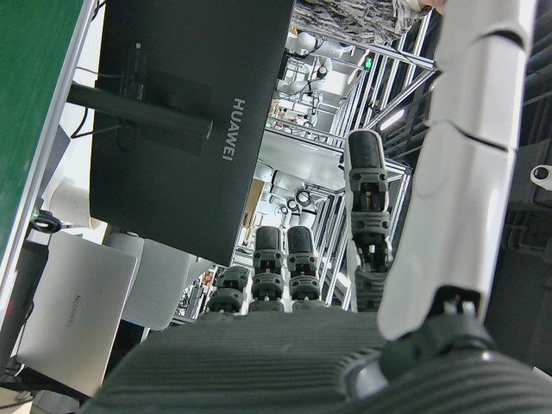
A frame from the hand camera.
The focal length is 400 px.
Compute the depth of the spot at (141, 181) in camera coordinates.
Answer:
approx. 91.2 centimetres
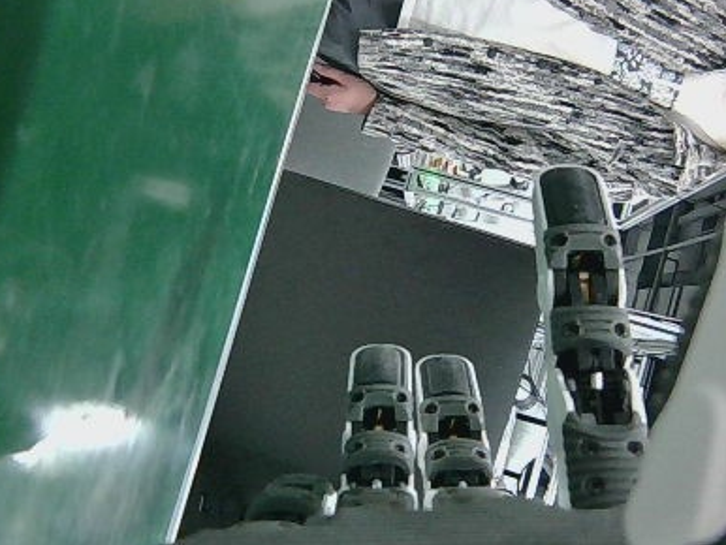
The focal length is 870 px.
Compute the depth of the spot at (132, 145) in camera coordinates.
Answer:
approx. 15.5 centimetres
